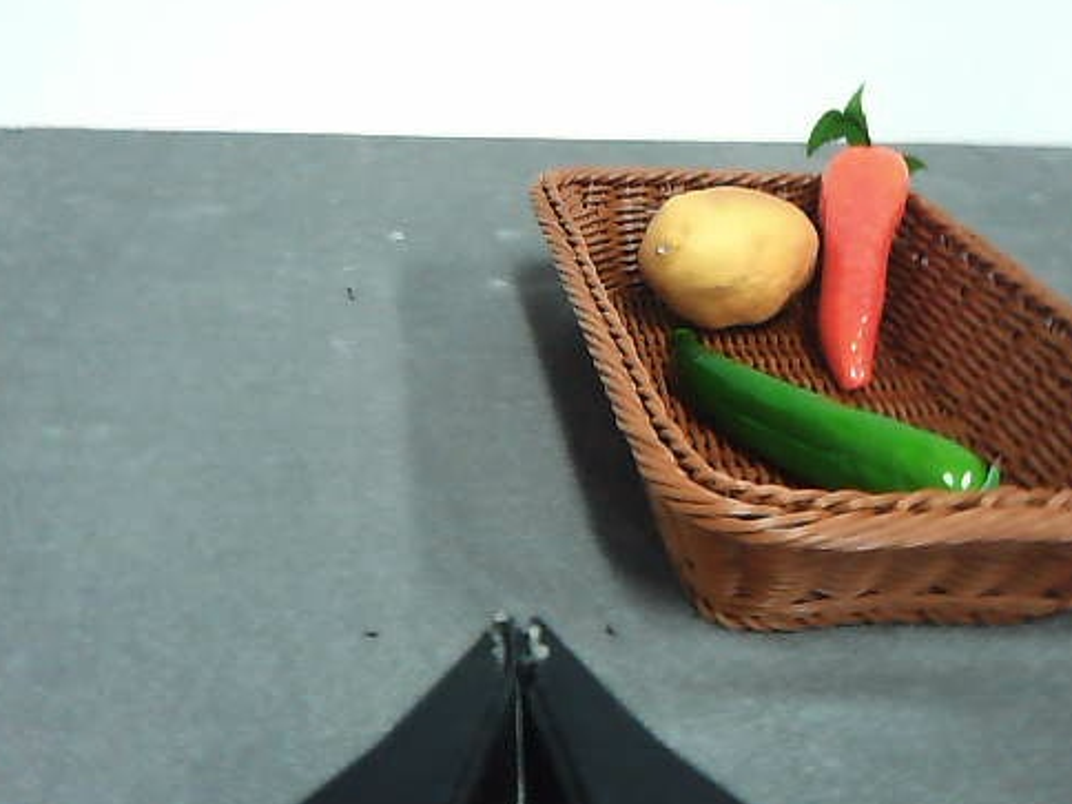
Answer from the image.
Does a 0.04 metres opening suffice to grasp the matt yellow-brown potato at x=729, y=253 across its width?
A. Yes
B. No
B.
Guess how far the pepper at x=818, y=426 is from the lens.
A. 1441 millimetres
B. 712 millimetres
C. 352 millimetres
C.
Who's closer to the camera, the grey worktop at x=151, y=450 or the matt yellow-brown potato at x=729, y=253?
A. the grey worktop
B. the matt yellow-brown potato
A.
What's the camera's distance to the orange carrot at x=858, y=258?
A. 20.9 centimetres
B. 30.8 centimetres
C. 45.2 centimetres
C.
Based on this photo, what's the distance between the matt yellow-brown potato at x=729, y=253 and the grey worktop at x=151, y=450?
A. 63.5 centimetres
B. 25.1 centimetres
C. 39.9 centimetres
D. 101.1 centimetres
B.
